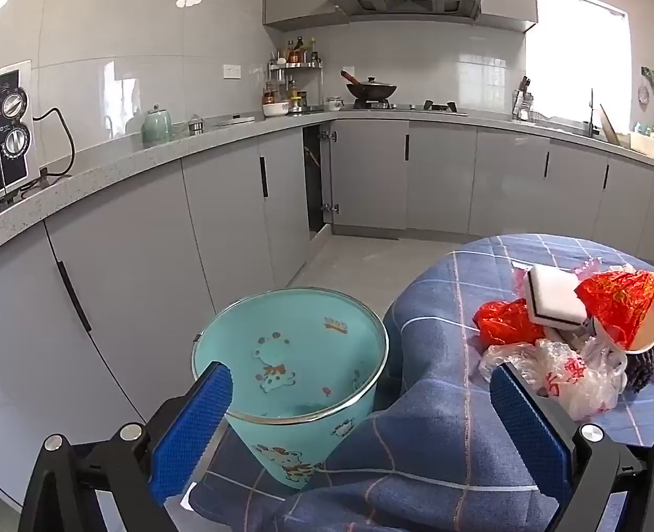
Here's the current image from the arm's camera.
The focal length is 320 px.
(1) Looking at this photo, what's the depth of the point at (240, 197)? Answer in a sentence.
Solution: The depth of the point at (240, 197) is 0.995 meters.
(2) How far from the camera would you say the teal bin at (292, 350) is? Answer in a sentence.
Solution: The camera is separated from the teal bin at (292, 350) by 0.474 meters.
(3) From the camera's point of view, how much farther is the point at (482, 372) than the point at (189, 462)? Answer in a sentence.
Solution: From the viewpoint, the point at (482, 372) is farther than the point at (189, 462) by approximately 0.172 meters.
